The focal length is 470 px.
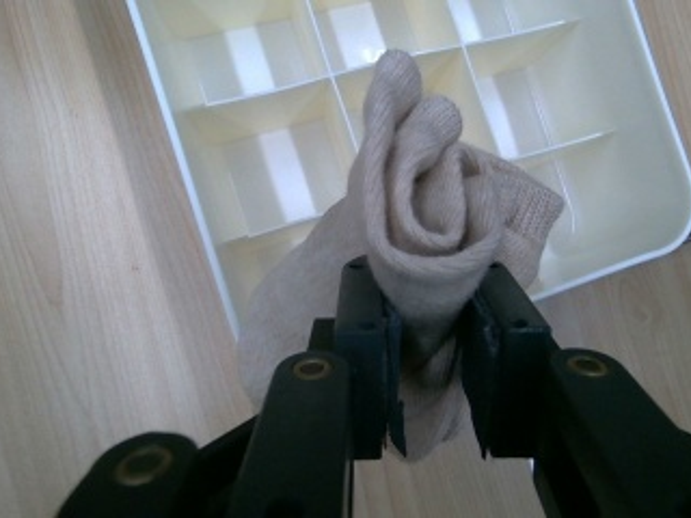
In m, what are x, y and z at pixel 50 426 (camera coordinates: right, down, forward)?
(-0.138, 0.079, 0.229)

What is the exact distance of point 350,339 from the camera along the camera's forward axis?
7.1 centimetres

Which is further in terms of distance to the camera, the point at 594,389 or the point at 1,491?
the point at 1,491

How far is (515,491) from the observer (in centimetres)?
25.0

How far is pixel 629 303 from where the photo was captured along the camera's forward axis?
261 millimetres

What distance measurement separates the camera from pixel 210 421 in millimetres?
237

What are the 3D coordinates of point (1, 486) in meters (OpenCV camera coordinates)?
(-0.157, 0.104, 0.226)

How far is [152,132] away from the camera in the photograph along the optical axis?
243 millimetres

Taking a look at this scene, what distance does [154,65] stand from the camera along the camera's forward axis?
167 mm

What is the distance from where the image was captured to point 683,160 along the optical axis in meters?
0.187

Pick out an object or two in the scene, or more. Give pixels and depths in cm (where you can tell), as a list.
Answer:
- white divided organiser box (668, 162): 19.3 cm
- rolled beige sock (424, 227)

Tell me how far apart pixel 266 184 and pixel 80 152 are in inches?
3.56

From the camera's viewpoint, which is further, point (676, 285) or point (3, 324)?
point (676, 285)

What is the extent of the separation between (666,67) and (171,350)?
13.02 inches

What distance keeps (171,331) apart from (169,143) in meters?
0.094

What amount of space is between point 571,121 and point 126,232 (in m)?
0.237

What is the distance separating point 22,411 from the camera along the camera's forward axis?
0.751 ft
